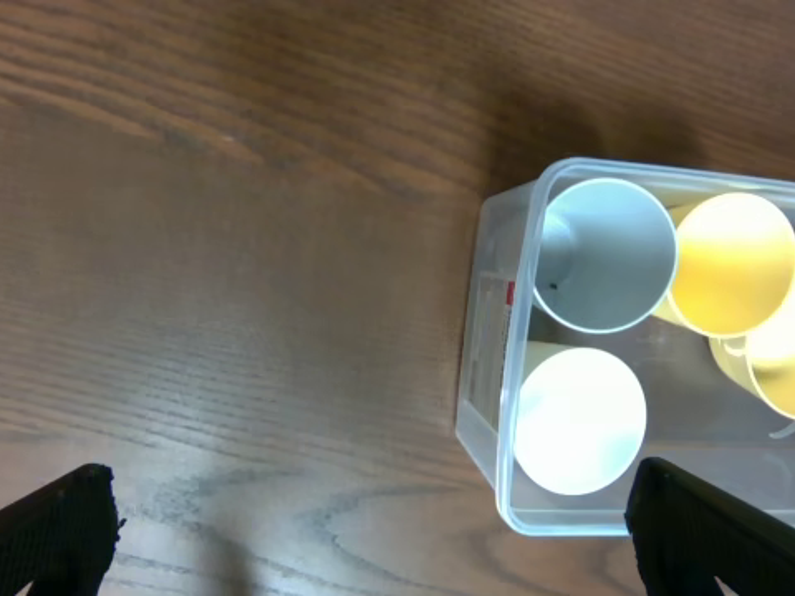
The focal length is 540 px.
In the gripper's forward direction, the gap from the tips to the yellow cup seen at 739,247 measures 21.2cm.
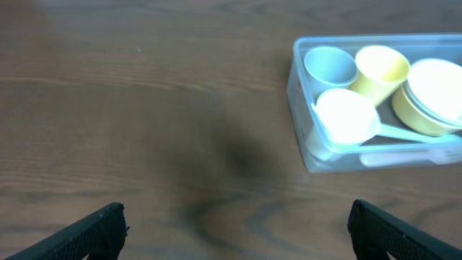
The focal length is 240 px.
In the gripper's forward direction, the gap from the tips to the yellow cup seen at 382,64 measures 29.4cm.
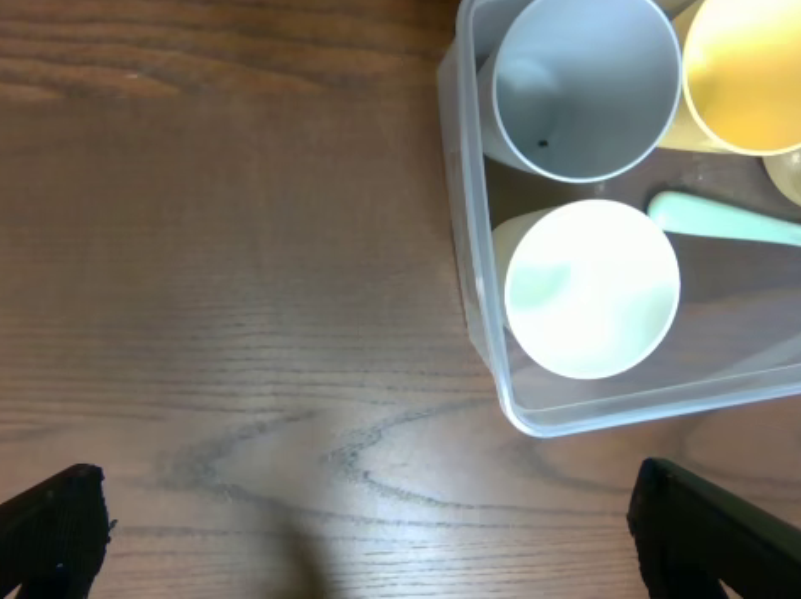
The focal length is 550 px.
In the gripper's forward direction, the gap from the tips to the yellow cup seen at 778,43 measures 18.8cm.
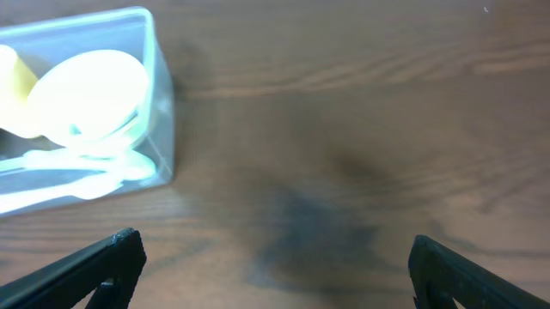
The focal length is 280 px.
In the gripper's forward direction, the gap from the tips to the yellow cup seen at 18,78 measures 21.9cm.
